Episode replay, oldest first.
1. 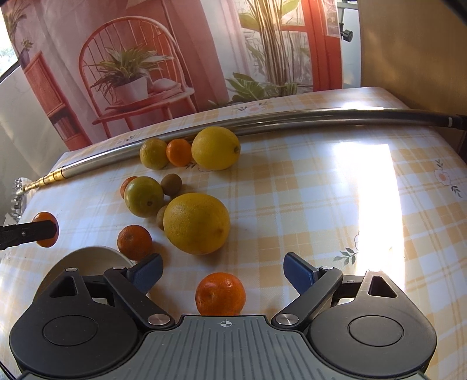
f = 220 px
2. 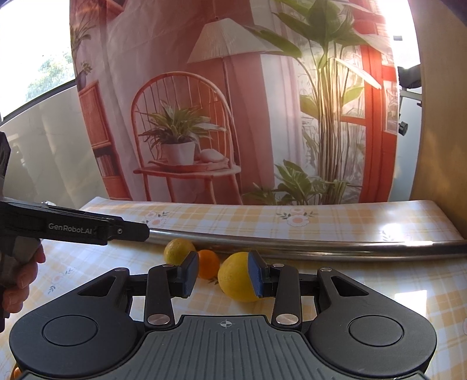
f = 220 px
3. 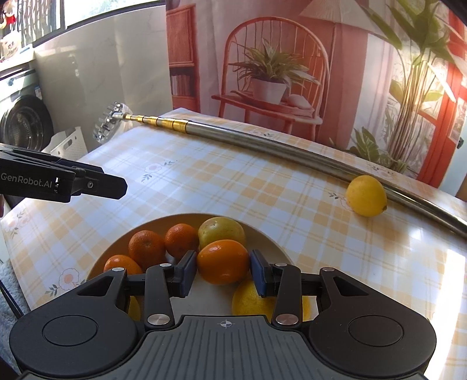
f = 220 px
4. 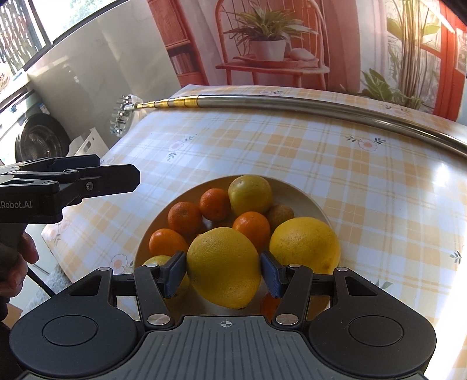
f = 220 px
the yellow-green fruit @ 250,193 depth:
19 cm
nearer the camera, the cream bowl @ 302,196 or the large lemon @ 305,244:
the large lemon
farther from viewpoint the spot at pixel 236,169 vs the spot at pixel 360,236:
the spot at pixel 236,169
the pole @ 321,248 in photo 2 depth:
30 cm
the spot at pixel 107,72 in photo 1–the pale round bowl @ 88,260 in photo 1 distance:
81 cm
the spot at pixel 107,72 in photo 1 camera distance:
68 cm
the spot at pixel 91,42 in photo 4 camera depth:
95 cm
